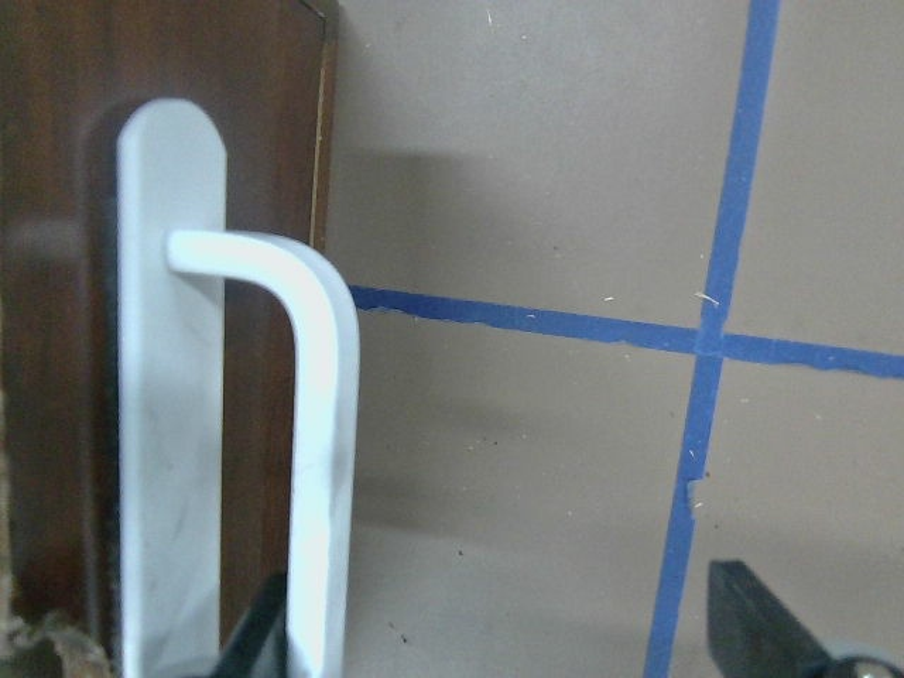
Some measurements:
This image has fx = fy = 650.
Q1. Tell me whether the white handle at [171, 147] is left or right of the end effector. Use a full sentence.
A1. To reach the white handle at [171, 147], the hand has to go left.

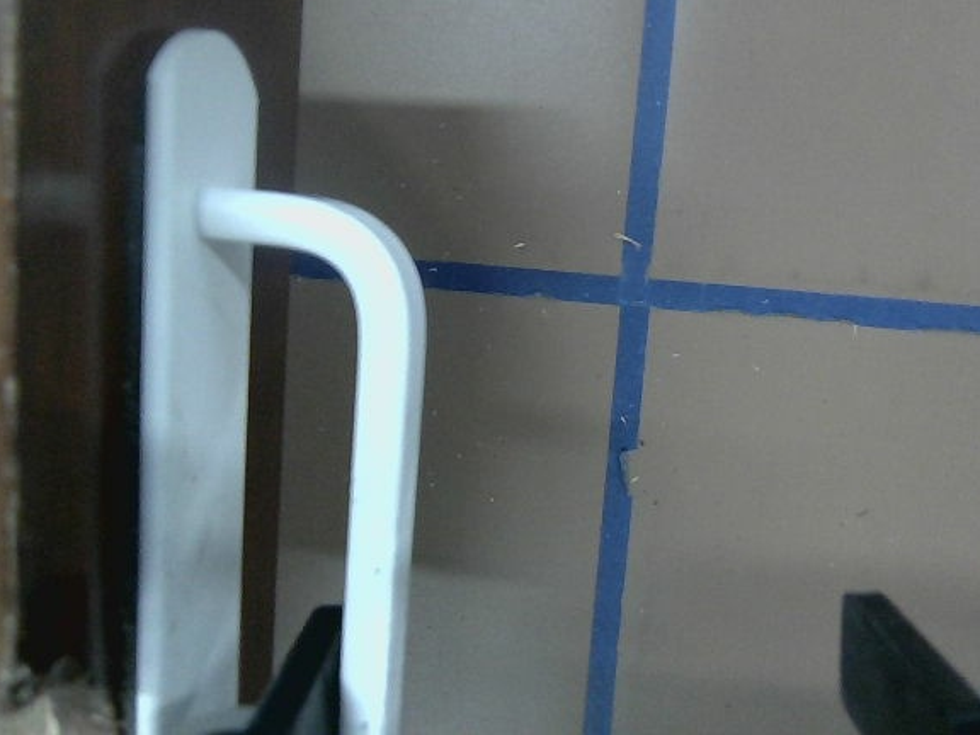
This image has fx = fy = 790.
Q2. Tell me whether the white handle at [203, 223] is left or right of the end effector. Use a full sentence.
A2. To reach the white handle at [203, 223], the hand has to go left.

